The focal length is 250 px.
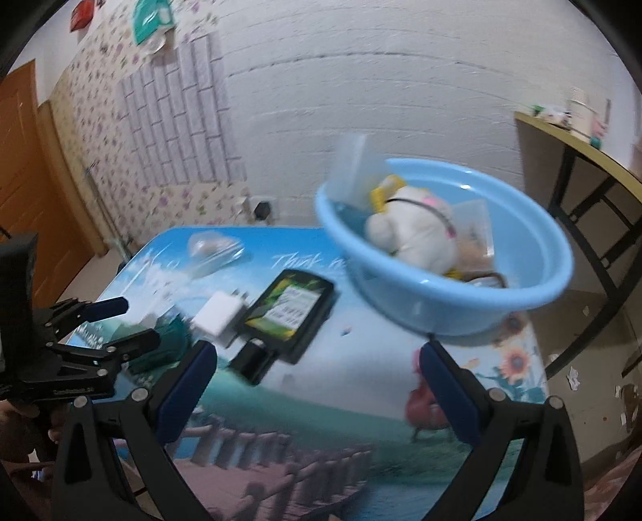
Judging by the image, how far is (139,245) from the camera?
1.293 meters

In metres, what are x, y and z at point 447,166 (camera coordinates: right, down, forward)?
(0.169, -0.135, 0.270)

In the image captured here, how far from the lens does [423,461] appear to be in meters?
0.119

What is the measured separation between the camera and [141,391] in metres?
0.062

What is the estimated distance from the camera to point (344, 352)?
0.643 feet

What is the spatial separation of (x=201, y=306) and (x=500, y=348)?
30.7 cm

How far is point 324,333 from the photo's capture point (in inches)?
8.31

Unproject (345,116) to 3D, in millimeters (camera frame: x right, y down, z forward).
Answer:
(75, -431, 594)

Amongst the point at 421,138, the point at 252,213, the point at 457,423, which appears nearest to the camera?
the point at 457,423

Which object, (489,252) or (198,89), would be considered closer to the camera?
(489,252)

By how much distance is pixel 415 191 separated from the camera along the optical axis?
17.6 centimetres

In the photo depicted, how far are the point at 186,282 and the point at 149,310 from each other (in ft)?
0.199

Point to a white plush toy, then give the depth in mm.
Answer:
(417, 229), 163 mm

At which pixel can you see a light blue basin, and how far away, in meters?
(441,297), 0.116 meters

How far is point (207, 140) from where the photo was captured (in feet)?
2.393

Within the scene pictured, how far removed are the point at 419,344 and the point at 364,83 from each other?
647mm

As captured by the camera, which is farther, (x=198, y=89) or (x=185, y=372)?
(x=198, y=89)

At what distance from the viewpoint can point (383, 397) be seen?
162 millimetres

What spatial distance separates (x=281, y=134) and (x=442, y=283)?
2.377 ft
